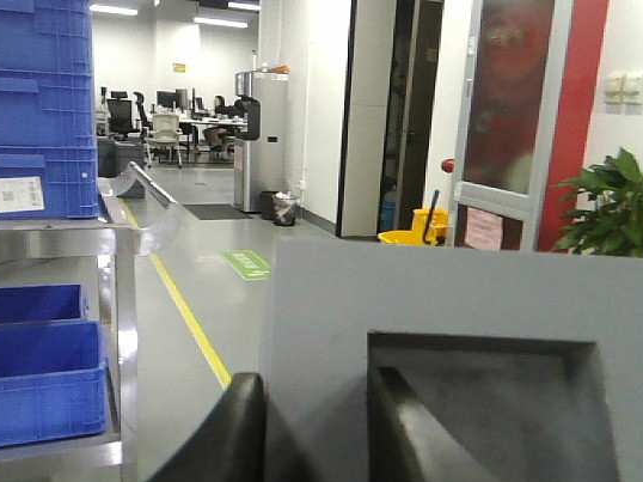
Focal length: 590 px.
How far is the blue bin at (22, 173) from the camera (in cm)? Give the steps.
Physical size ≈ 15.1 cm
Opposite edges: (22, 147), (22, 217)
Size in the image = 217 - 147 = 70 px
Depth = focal length × physical size / size in the image = 590 × 15.1 / 70 = 127.3 cm
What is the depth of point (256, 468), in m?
0.100
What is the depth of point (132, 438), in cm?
132.4
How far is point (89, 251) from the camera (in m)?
1.203
